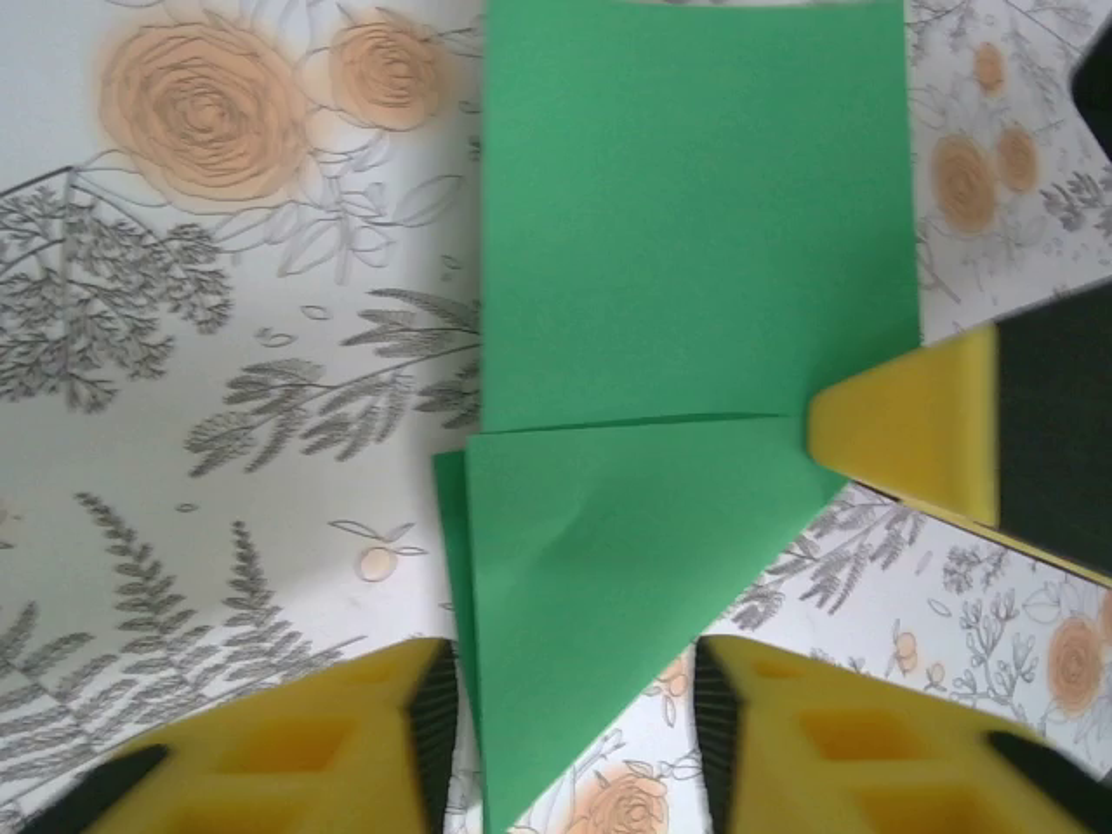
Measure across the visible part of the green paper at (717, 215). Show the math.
True span ≈ 9.7 cm
Edge pixels: (485, 215), (911, 215)
Span in the image = 911 - 485 = 426 px
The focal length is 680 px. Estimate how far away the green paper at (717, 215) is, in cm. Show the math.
Depth = focal length * true span / span in the image = 680 * 9.7 / 426 = 15.5 cm
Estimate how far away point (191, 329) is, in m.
0.140
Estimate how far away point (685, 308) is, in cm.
14.8
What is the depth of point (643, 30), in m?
0.144
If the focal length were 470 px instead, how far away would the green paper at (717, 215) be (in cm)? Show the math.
Depth = focal length * true span / span in the image = 470 * 9.7 / 426 = 10.7 cm
